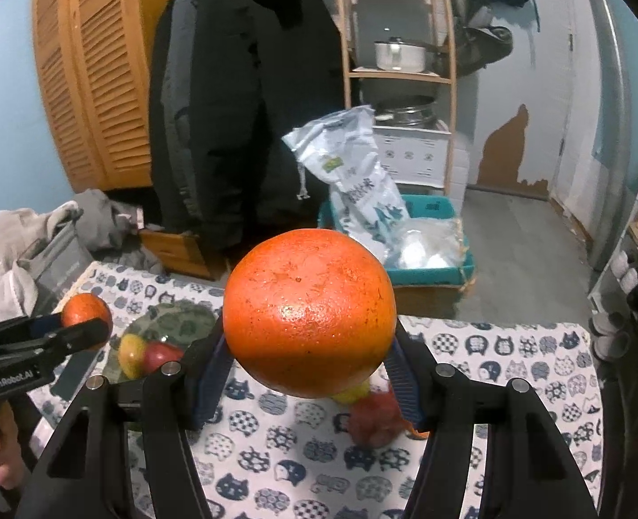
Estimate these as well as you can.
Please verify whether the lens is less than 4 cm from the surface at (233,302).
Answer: No.
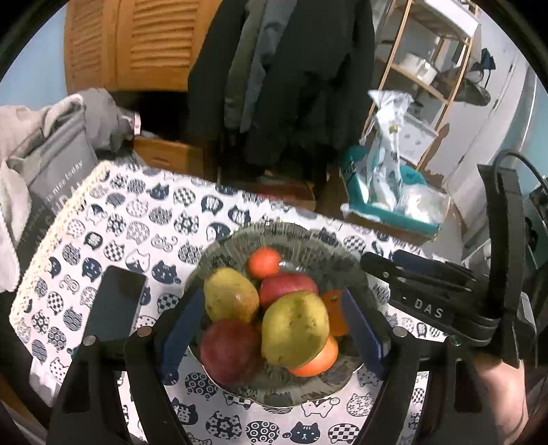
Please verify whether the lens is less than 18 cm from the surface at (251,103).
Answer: No.
